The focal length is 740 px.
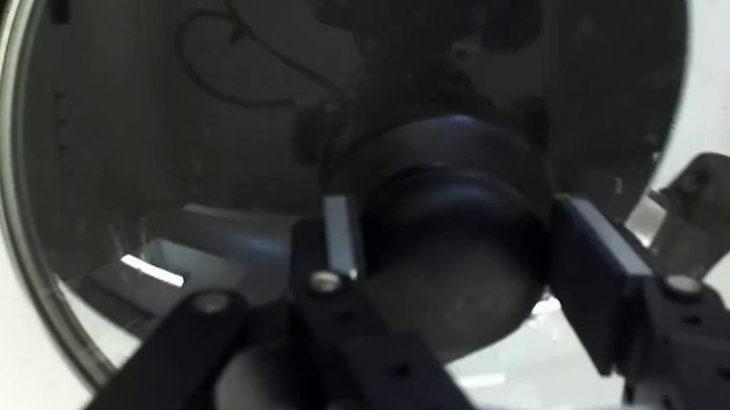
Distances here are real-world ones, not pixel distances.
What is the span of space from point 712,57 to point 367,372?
1.107 feet

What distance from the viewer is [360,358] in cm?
10.1

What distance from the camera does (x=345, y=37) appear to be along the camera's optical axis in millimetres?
220

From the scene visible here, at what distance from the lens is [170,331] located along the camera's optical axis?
0.111 m

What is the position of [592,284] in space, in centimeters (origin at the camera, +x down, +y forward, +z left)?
(1.6, 15.0, -4.5)

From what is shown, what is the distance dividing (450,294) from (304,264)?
4.5 cm

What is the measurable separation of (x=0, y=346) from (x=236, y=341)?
36.3cm

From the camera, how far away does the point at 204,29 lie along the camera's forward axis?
21.6 cm

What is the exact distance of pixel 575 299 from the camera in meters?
0.158

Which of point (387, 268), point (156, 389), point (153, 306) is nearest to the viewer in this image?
point (156, 389)

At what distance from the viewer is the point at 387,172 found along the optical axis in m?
0.177

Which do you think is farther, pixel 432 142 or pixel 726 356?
pixel 432 142

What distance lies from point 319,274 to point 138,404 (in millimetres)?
42

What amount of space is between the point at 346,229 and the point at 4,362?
350mm

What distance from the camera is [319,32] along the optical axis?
8.61 inches

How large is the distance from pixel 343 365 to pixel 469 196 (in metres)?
0.073

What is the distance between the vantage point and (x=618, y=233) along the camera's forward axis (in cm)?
15.2

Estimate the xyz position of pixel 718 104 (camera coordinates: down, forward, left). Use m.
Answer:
(-0.052, 0.383, -0.178)

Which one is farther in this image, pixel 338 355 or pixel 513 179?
pixel 513 179

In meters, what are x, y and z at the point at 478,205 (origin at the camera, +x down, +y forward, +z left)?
(0.000, 0.165, -0.025)

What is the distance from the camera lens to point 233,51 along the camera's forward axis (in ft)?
0.719

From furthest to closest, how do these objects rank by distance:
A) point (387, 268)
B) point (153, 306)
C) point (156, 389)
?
point (153, 306) > point (387, 268) > point (156, 389)
